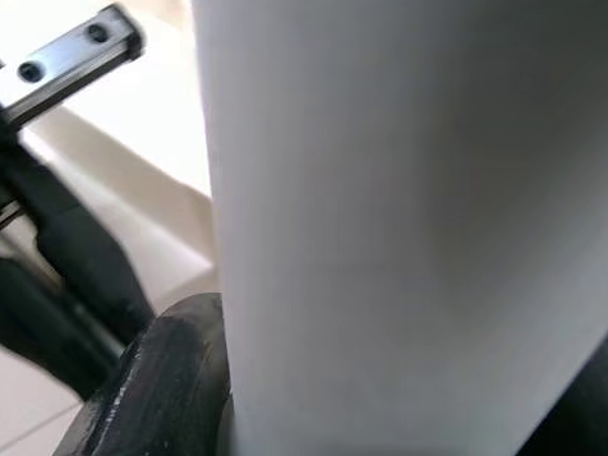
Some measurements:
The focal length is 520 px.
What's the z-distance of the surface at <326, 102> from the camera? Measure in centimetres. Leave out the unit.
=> 4.7
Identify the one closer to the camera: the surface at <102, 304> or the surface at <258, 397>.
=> surface at <258, 397>
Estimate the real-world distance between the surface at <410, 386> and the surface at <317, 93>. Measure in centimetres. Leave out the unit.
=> 3.1
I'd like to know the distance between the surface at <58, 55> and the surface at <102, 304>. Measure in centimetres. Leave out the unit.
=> 6.9
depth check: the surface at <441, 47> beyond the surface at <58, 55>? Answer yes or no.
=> No.
